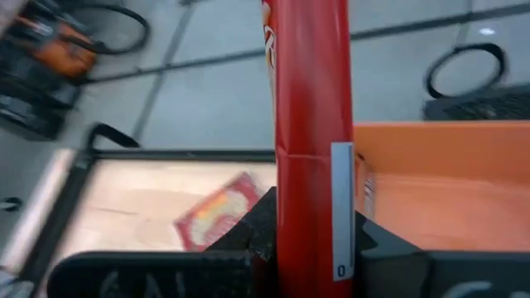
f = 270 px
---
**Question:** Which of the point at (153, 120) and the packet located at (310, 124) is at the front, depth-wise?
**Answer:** The packet located at (310, 124)

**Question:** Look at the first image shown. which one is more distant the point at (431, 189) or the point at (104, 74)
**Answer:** The point at (104, 74)

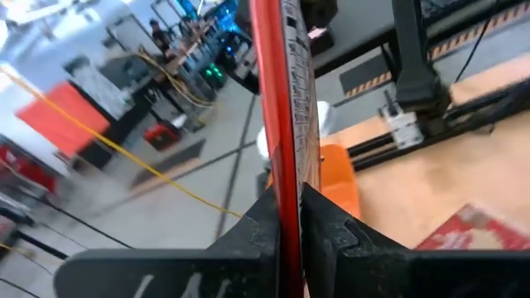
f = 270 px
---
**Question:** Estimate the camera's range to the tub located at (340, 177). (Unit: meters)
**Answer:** About 0.62 m

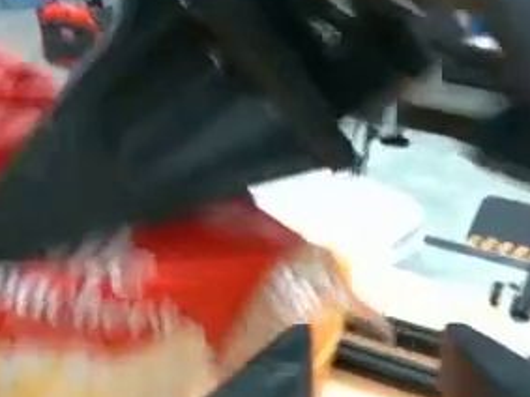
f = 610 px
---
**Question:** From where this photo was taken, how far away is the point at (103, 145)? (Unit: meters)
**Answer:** About 0.12 m

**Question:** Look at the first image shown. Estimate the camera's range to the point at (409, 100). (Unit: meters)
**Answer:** About 1.28 m

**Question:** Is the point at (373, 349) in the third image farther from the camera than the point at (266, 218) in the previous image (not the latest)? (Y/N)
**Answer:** Y

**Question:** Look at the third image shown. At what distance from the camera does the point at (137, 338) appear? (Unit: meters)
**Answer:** About 0.14 m

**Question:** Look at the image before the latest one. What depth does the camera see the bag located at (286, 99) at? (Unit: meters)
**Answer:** About 0.07 m

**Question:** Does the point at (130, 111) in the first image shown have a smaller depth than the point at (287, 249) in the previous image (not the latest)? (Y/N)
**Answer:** N

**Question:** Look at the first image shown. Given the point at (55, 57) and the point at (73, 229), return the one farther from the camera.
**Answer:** The point at (55, 57)

